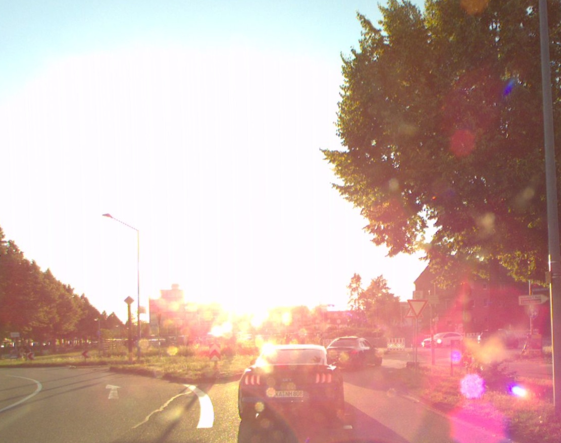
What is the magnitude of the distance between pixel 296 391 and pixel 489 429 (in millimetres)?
3175

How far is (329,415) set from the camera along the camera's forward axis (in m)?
8.14

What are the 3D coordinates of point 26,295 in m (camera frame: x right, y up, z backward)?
(-26.79, -8.41, -58.44)

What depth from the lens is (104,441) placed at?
7.40 metres

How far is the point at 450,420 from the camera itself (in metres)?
7.78

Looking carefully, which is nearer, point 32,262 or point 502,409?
point 502,409

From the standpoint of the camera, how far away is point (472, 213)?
31.1 feet

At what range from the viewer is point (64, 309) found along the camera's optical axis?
253 ft

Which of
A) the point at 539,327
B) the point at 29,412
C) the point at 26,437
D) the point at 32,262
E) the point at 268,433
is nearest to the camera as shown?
the point at 268,433

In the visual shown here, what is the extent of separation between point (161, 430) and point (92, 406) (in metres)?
4.20

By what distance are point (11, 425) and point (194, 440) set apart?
13.7 ft

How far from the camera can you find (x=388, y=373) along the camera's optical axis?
1802cm

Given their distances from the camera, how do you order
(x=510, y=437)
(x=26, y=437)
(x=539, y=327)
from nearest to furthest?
(x=510, y=437) < (x=26, y=437) < (x=539, y=327)

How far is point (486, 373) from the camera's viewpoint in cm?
1171

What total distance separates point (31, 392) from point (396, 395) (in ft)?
36.5

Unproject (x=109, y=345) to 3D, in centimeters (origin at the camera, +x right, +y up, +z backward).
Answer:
(-1853, -1391, -5721)

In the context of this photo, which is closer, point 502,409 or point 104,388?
point 502,409

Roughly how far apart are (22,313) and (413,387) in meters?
53.7

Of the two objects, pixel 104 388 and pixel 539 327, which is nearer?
pixel 104 388

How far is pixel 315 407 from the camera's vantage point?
7780 mm

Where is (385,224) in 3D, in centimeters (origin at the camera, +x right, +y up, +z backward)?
(263, -5, -1202)

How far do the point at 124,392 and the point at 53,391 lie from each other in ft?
8.84

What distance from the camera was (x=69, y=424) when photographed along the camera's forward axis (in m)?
9.22
